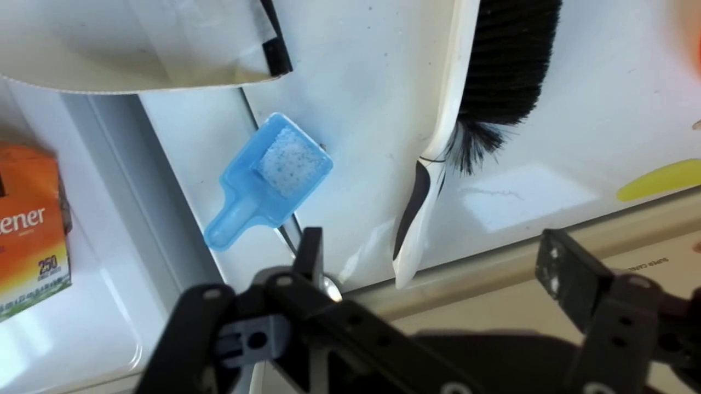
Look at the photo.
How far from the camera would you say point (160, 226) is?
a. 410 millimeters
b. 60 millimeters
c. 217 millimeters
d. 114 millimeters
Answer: a
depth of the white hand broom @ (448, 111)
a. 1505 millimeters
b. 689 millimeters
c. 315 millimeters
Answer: c
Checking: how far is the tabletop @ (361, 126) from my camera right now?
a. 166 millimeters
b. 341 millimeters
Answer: b
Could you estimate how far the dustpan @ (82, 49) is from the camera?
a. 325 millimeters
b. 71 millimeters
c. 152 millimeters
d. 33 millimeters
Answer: a
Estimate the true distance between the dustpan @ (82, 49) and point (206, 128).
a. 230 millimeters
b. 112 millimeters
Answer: b
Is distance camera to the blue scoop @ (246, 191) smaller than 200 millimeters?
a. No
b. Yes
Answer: a
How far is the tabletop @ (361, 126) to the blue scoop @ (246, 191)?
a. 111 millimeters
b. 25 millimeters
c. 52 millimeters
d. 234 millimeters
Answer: a
